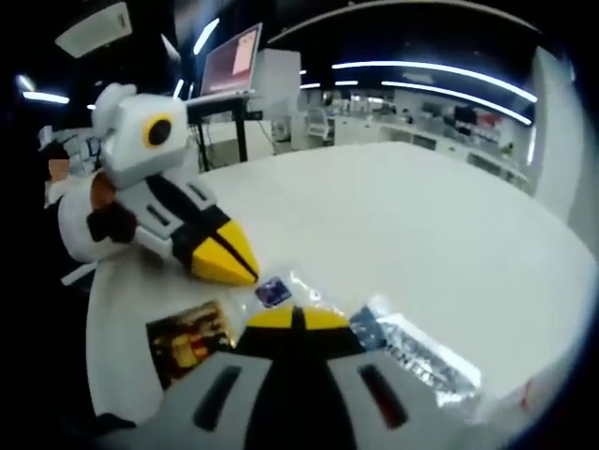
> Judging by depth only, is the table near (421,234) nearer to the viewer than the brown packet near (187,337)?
No
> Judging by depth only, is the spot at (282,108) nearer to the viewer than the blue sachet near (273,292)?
No
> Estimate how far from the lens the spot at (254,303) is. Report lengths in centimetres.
13.3 centimetres
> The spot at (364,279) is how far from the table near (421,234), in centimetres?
10.6 centimetres
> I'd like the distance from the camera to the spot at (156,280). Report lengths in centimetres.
14.3 centimetres
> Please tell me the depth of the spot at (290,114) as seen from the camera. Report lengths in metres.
3.737 metres
